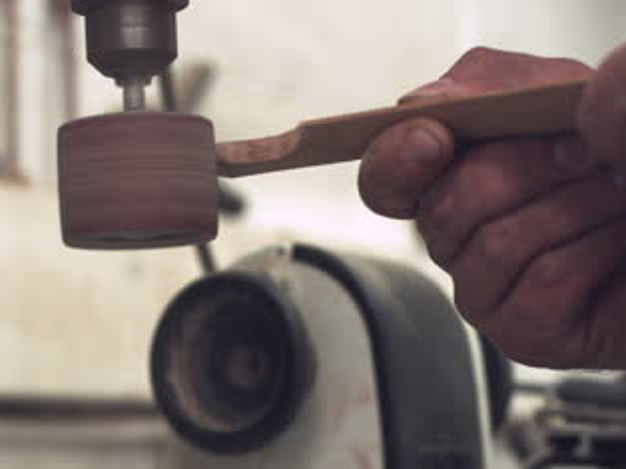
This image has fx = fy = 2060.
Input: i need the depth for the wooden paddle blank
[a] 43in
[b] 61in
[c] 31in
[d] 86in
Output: [c]
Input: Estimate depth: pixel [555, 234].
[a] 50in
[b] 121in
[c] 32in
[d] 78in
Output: [c]
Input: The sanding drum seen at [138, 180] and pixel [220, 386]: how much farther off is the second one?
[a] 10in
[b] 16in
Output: [a]
